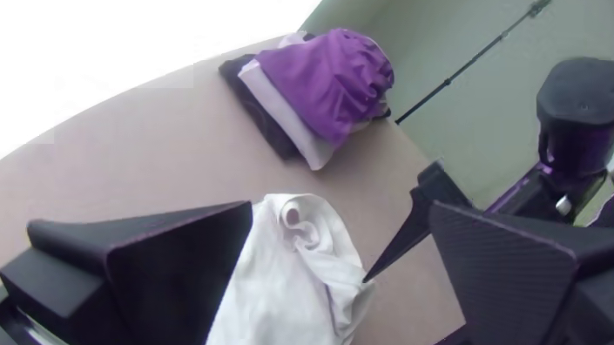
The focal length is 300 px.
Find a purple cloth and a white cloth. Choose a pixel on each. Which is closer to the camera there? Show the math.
Purple cloth: pixel (330, 75), depth ~ 43.8 cm
White cloth: pixel (295, 301), depth ~ 23.7 cm
Depths: 23.7 < 43.8
Closer to the camera: white cloth
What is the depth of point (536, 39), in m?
1.352
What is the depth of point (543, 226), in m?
0.054
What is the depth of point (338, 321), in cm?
25.2
